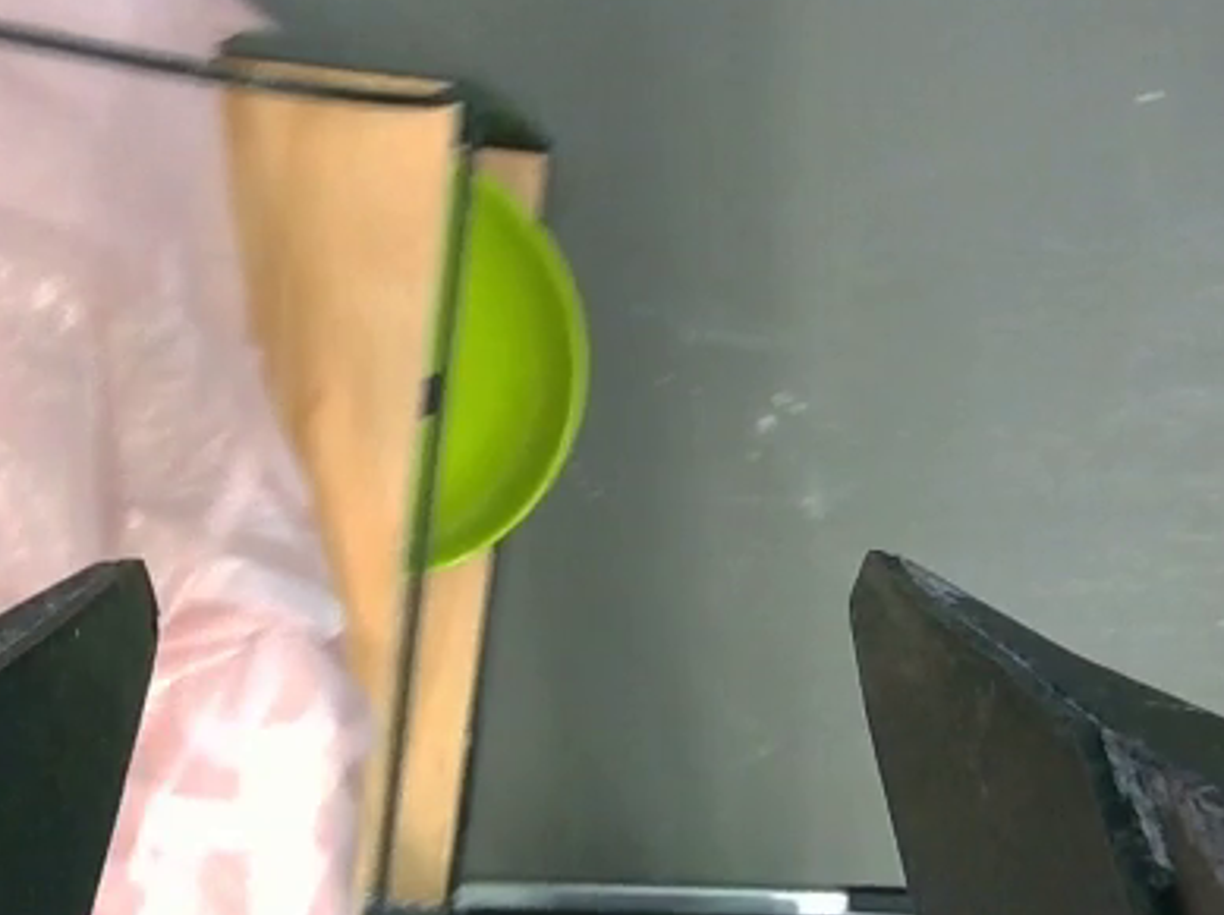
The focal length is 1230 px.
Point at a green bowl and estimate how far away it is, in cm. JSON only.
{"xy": [517, 366], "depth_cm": 42.6}
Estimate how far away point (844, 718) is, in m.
0.455
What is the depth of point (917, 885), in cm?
12.7
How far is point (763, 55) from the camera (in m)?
0.426
